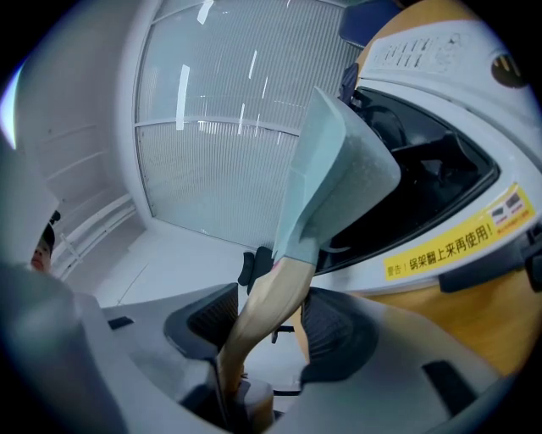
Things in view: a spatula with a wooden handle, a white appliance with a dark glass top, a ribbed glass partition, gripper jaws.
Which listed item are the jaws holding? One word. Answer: Spatula
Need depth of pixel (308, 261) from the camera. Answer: 8.9cm.
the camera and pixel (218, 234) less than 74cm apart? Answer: No.
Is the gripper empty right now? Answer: No, it's holding a tool with a wooden handle.
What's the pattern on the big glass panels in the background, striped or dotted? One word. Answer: Striped
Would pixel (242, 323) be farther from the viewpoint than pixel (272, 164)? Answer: No.
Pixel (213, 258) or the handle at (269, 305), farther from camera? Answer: Pixel (213, 258).
